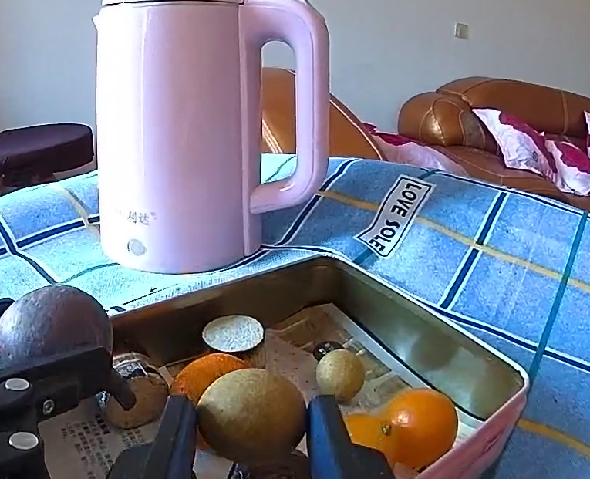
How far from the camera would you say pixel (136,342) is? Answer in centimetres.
Around 22.4 cm
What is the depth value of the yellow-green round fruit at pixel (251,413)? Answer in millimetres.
Around 111 mm
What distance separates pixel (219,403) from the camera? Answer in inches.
Around 4.5 in
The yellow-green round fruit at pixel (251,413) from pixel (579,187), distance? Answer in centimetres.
Around 248.5 cm
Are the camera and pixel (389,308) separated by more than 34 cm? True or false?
False
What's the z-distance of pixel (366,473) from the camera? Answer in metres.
Around 0.083 m
